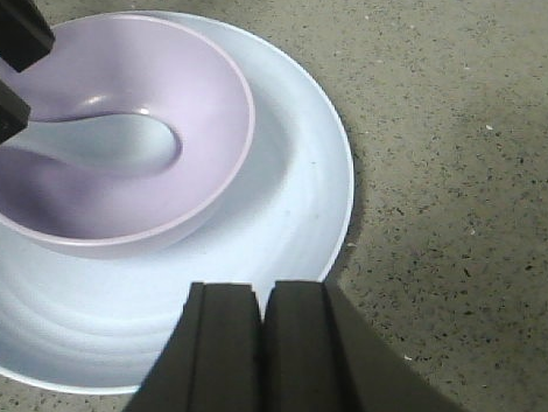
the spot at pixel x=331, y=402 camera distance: 8.3 cm
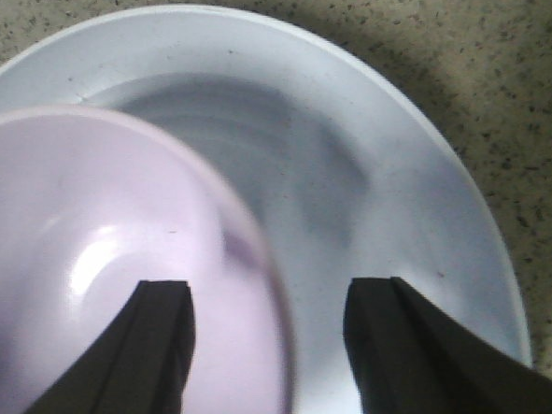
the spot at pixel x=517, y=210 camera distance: 15.2 cm
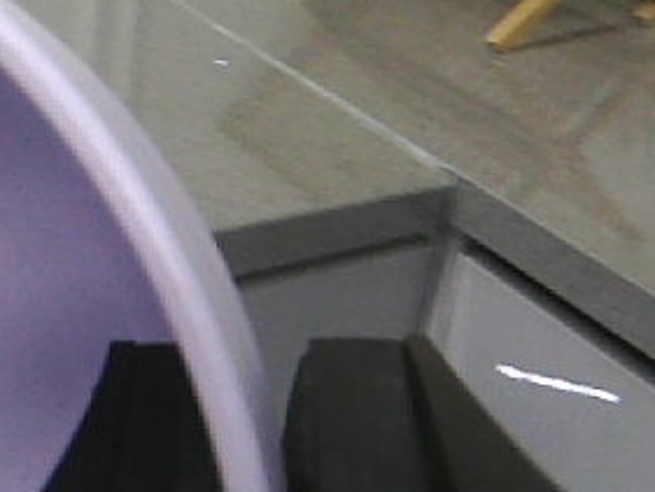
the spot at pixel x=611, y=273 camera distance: 74.7 cm
